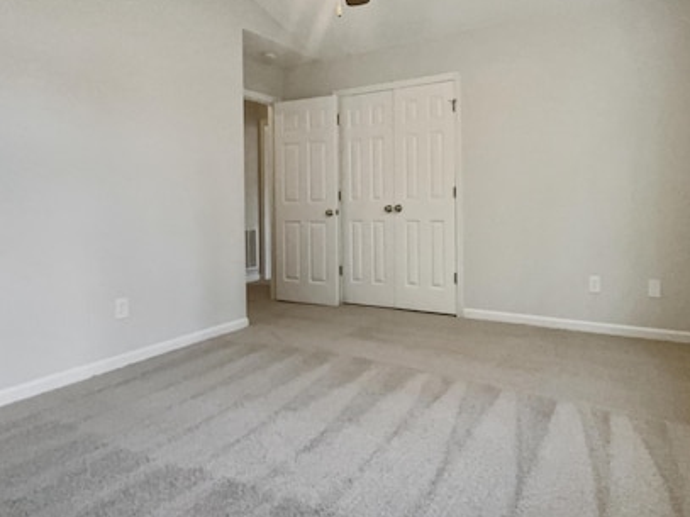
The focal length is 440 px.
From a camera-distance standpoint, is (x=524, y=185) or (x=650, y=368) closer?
(x=650, y=368)

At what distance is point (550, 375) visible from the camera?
2.42 m

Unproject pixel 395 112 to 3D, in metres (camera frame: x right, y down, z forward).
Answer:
(0.48, -1.33, 3.82)

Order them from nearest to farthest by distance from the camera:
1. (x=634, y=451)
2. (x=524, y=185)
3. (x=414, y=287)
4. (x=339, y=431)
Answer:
(x=634, y=451)
(x=339, y=431)
(x=524, y=185)
(x=414, y=287)

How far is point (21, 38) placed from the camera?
250cm

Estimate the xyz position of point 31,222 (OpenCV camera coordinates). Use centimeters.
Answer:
(-163, -22, 267)

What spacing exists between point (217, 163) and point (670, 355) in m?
3.43

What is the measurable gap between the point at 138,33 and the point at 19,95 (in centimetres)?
79

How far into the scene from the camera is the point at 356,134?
4.08 meters

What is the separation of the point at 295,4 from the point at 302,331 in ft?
8.61

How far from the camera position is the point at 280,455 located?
1.90 m

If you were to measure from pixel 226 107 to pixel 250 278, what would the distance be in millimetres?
3252

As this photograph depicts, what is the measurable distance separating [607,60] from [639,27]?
287 mm

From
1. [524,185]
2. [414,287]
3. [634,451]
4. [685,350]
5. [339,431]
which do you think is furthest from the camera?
[414,287]

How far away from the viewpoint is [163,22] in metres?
3.03

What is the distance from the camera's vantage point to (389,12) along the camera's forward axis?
3.36m

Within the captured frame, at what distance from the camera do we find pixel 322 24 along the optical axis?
3671 mm

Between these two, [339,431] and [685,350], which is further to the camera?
[685,350]

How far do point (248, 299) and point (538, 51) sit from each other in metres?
3.74

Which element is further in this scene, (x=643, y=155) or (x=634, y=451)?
(x=643, y=155)

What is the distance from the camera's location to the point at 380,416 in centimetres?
213

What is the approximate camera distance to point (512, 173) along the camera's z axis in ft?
10.7

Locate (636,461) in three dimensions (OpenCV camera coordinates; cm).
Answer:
(111, 76, 159)
